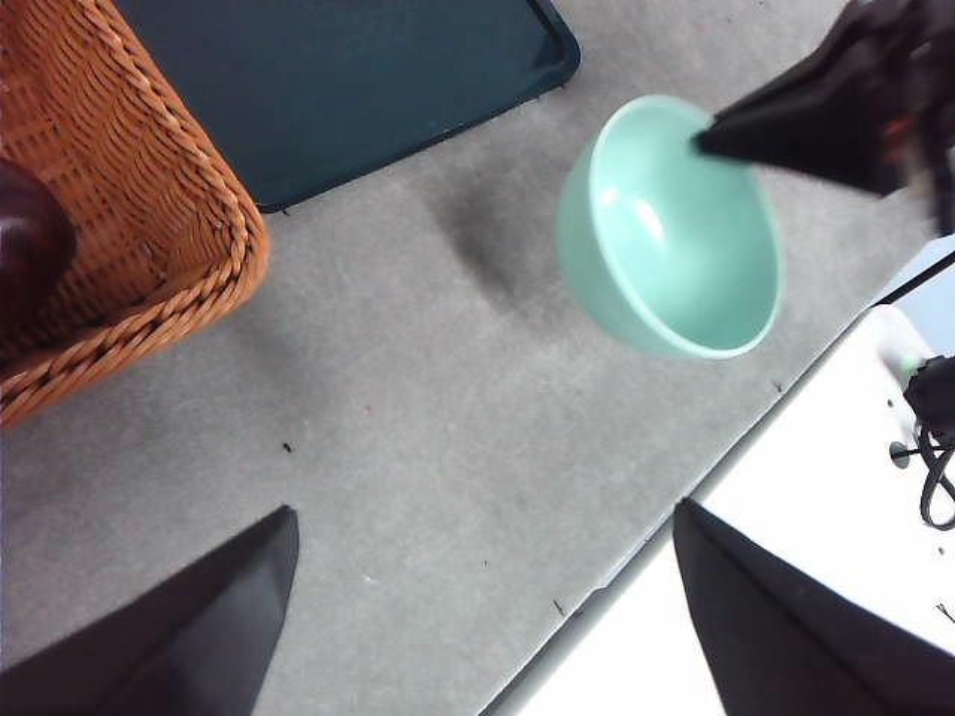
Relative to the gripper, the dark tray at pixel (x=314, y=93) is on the left.
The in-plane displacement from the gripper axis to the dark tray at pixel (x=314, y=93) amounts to 0.097 m to the left and 0.077 m up.
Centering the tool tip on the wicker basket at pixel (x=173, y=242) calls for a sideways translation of 0.139 m to the left.
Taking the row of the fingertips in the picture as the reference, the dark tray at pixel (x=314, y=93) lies above it.
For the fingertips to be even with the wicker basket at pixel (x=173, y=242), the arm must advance 0.192 m.
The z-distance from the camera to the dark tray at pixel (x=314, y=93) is 0.373 m.
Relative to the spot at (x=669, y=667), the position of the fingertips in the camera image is higher.
